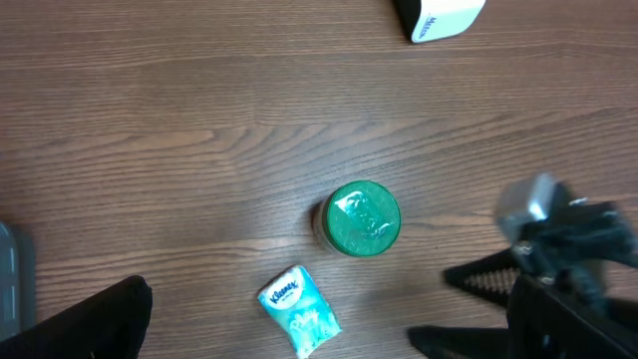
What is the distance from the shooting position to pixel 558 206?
6.52 inches

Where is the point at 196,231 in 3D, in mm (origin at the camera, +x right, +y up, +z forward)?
(-127, -52, 332)

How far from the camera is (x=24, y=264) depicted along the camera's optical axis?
0.973 ft

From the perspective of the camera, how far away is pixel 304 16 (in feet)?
1.316

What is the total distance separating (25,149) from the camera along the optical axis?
323 mm

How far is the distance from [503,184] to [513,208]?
25.8 centimetres

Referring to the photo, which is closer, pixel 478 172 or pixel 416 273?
pixel 416 273

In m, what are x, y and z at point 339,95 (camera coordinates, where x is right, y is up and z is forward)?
(0.023, 0.102, 0.387)

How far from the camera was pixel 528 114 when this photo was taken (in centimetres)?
42.2

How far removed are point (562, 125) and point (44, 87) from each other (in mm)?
620

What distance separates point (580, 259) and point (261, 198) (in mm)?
270

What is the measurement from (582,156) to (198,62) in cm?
49.8

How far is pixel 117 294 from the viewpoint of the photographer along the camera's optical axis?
7.8 centimetres

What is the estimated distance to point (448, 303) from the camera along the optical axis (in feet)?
1.170

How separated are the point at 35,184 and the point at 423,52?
460 millimetres

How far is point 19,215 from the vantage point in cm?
31.1

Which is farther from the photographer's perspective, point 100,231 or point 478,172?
point 478,172

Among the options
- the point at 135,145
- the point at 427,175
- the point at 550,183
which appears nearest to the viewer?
the point at 550,183

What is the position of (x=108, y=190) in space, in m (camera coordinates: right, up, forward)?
(-0.216, -0.010, 0.327)

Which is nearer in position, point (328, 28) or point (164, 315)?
point (164, 315)

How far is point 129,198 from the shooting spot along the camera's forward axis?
329 mm

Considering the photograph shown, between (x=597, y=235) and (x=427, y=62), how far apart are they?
0.304 metres

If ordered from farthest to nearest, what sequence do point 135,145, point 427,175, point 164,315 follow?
1. point 427,175
2. point 135,145
3. point 164,315
